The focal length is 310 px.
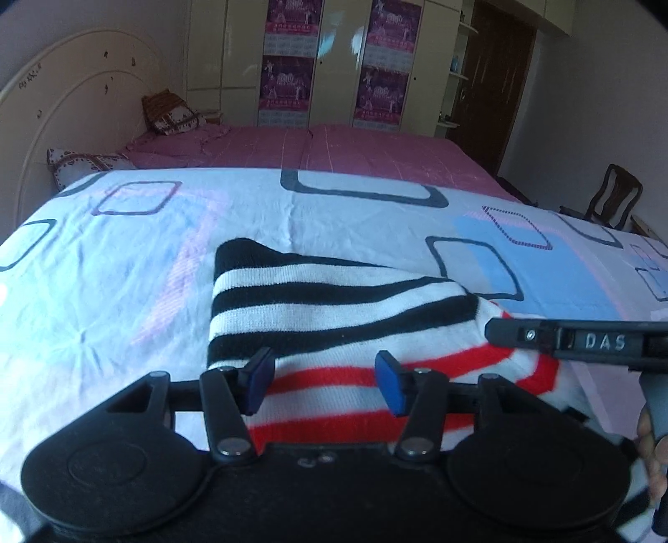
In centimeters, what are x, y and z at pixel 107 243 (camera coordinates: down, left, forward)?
(-4.3, 23.4, 26.9)

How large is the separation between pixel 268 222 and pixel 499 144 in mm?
3573

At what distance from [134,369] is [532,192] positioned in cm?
356.3

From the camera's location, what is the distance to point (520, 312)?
0.279 m

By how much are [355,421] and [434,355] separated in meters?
0.069

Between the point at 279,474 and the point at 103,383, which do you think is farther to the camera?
the point at 103,383

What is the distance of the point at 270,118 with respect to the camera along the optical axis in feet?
7.012

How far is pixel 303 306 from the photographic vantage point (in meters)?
0.187

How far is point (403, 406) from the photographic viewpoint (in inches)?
3.95

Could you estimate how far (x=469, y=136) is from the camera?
279.0 cm

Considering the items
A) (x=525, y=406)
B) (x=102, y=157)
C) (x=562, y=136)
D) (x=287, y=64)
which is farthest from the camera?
(x=562, y=136)

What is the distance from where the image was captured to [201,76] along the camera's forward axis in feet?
5.971

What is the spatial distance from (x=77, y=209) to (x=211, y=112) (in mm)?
2126

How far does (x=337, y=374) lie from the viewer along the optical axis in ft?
0.501

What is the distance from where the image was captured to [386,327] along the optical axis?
7.30 inches

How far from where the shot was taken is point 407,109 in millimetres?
2191

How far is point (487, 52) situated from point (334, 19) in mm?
1682

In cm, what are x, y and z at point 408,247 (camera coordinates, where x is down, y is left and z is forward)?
(-4.1, -9.1, 34.0)

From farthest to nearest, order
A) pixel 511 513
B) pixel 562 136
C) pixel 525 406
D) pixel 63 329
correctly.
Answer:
pixel 562 136, pixel 63 329, pixel 525 406, pixel 511 513

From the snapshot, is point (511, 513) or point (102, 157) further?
point (102, 157)

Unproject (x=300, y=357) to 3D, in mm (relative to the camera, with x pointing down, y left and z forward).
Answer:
(38, 14, 159)

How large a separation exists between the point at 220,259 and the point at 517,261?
1.184 ft

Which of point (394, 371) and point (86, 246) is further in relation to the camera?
point (86, 246)
